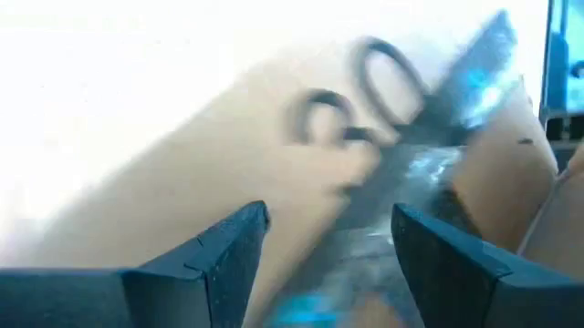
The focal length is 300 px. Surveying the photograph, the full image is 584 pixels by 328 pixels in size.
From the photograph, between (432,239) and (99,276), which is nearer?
(99,276)

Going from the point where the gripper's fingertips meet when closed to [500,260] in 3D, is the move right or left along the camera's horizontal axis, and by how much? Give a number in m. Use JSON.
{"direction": "right", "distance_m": 0.034}

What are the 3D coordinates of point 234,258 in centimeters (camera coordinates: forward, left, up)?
(7.5, 1.5, -2.3)

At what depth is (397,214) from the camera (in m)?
0.099

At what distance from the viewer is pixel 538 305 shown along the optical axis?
47 mm

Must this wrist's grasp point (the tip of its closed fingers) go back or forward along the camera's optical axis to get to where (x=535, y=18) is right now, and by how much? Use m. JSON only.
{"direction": "forward", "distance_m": 0.277}

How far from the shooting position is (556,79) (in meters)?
0.407

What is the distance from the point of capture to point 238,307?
8.1 cm

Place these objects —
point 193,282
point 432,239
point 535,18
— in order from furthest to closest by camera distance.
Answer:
point 535,18
point 432,239
point 193,282

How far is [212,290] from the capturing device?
6.3cm

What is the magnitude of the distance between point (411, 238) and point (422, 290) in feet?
0.048

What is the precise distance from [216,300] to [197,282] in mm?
12

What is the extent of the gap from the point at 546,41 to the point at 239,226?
513 mm

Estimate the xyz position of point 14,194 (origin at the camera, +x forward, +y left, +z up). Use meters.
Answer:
(0.148, 0.142, -0.014)

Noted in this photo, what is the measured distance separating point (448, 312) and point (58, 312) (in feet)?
0.252

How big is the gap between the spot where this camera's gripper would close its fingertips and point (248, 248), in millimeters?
33

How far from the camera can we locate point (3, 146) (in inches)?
5.81

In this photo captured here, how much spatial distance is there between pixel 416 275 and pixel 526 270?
31 mm

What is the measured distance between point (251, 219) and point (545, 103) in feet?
1.585

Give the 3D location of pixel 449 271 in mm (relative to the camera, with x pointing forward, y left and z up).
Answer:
(70, -37, -25)

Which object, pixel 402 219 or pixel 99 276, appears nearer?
pixel 99 276

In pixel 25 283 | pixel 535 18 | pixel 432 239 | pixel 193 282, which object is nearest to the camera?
pixel 25 283

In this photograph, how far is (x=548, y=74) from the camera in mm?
404

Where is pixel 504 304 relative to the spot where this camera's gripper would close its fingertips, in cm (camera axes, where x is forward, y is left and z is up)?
(-5.6, -2.8, -0.6)

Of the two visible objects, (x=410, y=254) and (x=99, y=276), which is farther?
(x=410, y=254)

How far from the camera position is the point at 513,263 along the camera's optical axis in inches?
2.42

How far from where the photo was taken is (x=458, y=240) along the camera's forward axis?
73 millimetres
